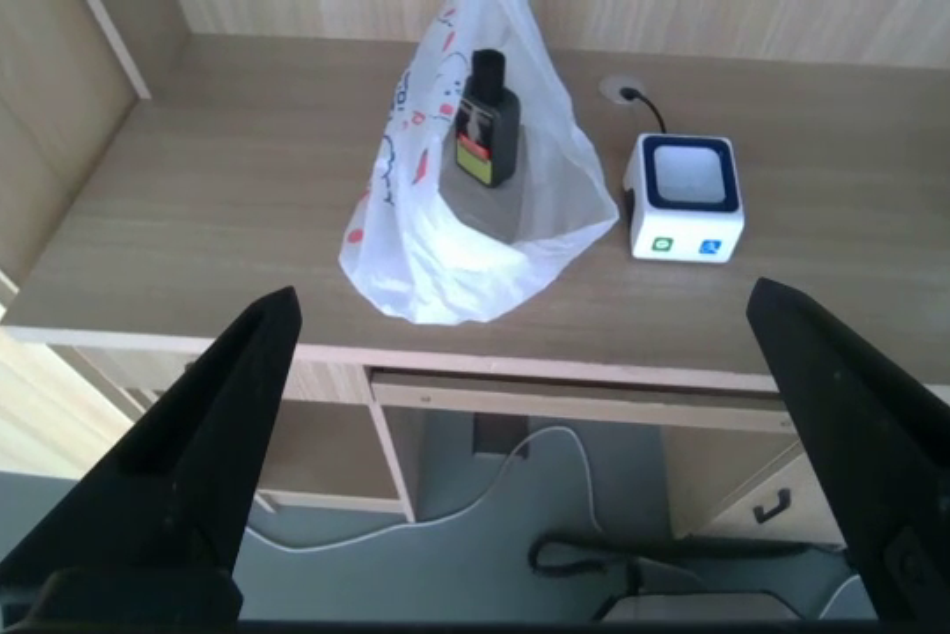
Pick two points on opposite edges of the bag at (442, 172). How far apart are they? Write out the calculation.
Real size ≈ 23.0 cm
Opposite edges: (354, 213), (572, 113)
Size in the image = √((572 − 354)² + (213 − 113)²) = 240 px
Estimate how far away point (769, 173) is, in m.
0.609
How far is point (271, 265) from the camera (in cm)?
53.5
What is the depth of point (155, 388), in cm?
62.1
